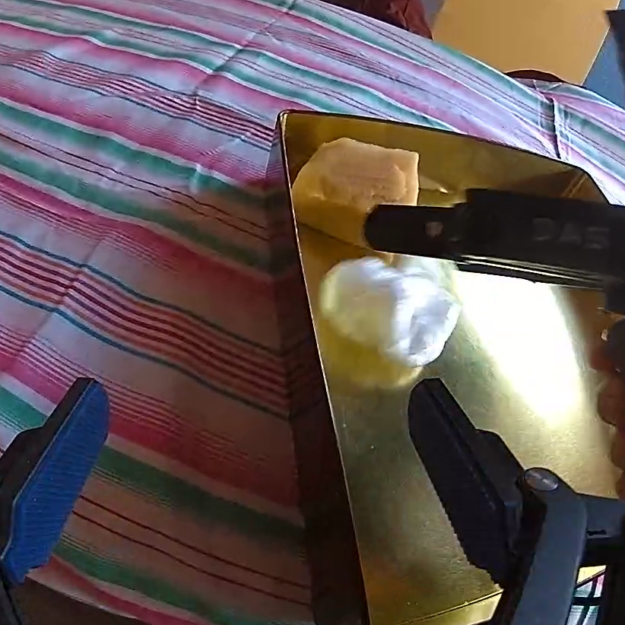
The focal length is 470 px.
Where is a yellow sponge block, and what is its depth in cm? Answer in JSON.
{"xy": [356, 172], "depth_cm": 26.3}
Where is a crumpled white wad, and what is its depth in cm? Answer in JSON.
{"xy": [391, 317], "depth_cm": 20.8}
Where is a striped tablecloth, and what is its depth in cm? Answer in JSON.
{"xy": [26, 150], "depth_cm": 28.1}
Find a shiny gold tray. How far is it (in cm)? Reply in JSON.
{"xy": [520, 431], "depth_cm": 22.1}
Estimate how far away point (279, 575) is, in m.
0.16
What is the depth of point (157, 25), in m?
0.42
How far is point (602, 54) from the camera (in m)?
0.78
